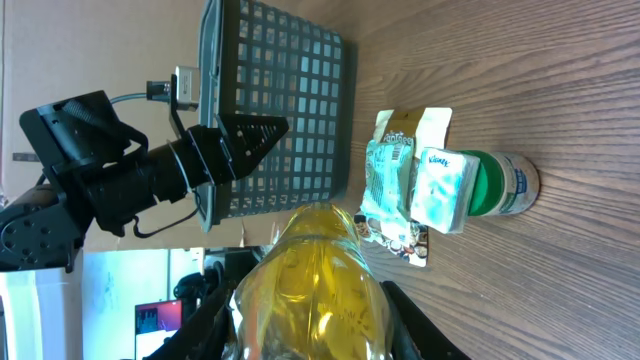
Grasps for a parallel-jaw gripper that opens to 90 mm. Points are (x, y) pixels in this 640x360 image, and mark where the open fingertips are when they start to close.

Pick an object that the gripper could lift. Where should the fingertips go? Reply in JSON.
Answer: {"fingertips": [[459, 235], [467, 144]]}

